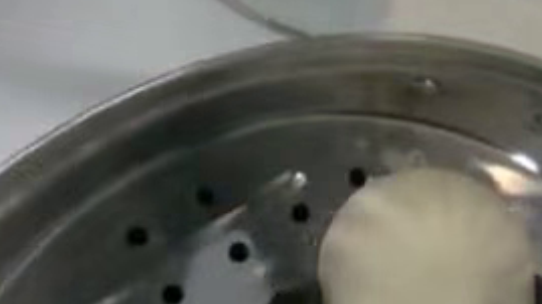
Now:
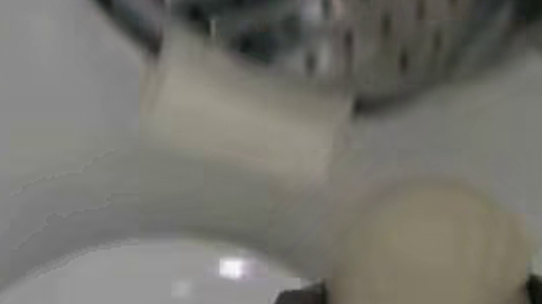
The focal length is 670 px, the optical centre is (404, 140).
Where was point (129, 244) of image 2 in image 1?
out of view
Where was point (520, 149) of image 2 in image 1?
out of view
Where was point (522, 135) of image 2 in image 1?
out of view
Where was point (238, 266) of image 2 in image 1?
out of view
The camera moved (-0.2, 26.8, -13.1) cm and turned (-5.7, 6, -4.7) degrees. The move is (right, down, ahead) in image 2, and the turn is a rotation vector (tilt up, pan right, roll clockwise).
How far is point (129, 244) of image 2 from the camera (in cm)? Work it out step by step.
Same point in image 1: out of view, so can't triangulate
Depth ≈ 42.3 cm
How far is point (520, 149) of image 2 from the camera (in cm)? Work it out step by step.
Same point in image 1: out of view, so can't triangulate
Depth ≈ 56.6 cm
